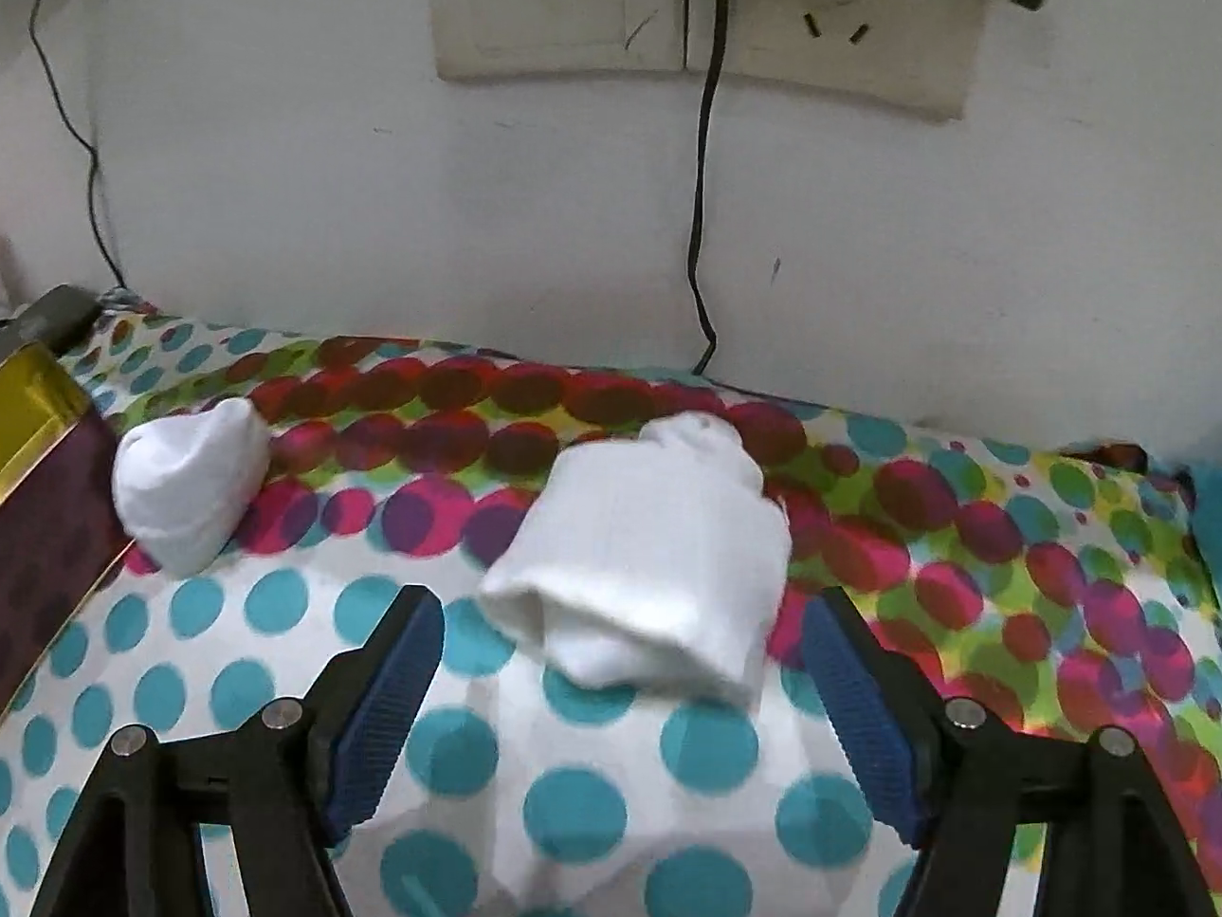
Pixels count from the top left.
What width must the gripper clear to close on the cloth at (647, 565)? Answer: 6.4 cm
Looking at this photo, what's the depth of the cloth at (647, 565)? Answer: 12.1 cm
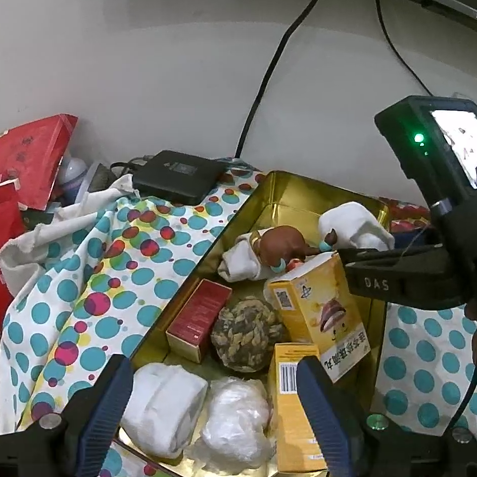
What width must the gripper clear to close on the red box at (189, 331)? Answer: 2.8 cm
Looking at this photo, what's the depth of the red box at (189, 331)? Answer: 22.6 cm
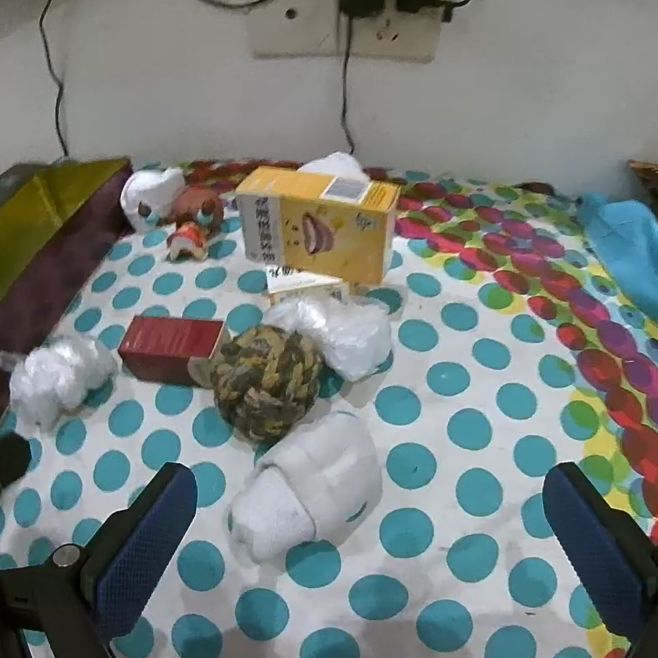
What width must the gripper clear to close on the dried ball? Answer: 5.4 cm
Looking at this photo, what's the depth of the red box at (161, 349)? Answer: 19.8 cm
